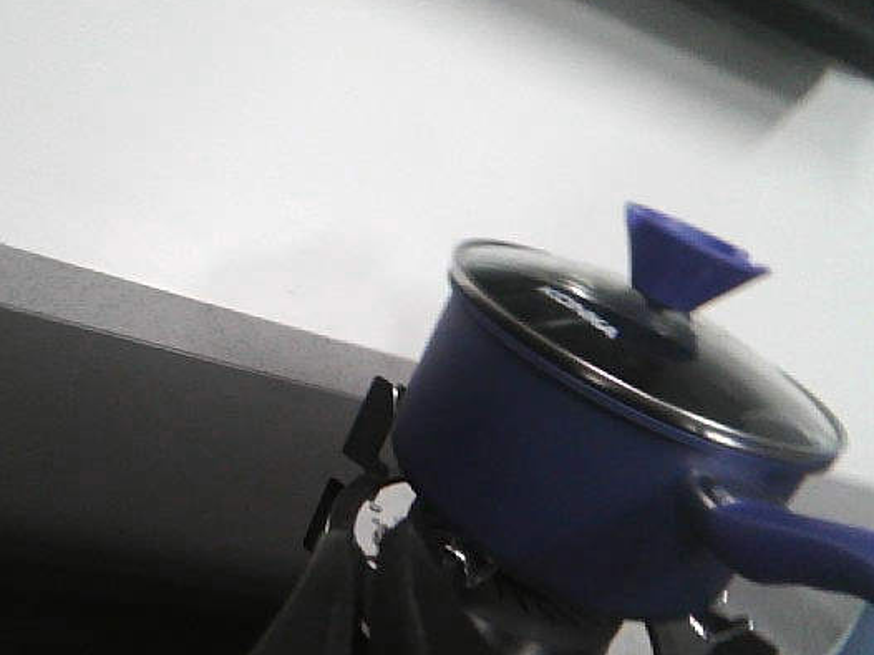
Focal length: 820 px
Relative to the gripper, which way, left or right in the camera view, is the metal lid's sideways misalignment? Right.
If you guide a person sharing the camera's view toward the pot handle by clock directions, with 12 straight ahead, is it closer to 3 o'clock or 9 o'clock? 3 o'clock.
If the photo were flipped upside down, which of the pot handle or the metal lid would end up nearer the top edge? The pot handle.
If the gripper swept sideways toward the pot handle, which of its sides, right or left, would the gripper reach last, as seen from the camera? Right.
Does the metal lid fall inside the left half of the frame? No.
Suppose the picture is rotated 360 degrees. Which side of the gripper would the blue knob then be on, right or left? Right.
